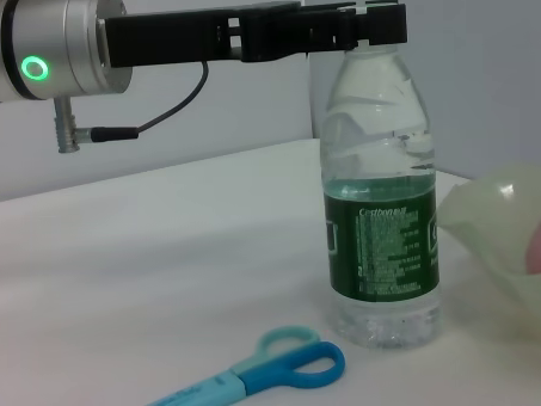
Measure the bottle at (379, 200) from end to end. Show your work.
Real size: about 15.4 cm
Edge pixels: (370, 46), (388, 347)
Apparent size = sqrt((388 - 370)^2 + (347 - 46)^2) = 302 px
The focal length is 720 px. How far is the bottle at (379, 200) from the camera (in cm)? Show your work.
Depth = focal length * real size / apparent size = 720 * 15.4 / 302 = 36.7 cm
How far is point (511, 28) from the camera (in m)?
0.590
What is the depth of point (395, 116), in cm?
35.5
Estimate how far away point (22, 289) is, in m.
0.503
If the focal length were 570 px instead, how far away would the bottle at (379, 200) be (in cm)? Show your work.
Depth = focal length * real size / apparent size = 570 * 15.4 / 302 = 29.1 cm
